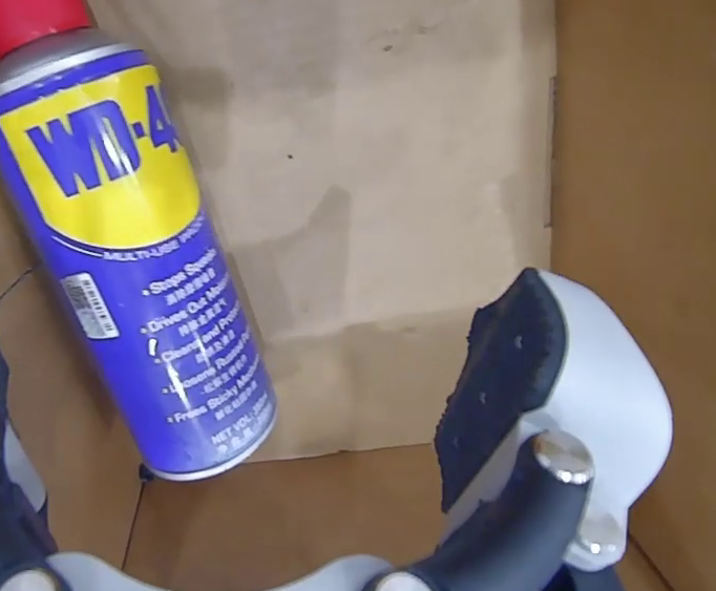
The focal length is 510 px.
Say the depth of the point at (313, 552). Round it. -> ~23 cm.
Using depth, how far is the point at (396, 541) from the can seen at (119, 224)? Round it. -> ~18 cm.
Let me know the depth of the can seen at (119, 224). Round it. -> ~15 cm.
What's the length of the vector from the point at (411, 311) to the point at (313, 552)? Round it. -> ~12 cm.
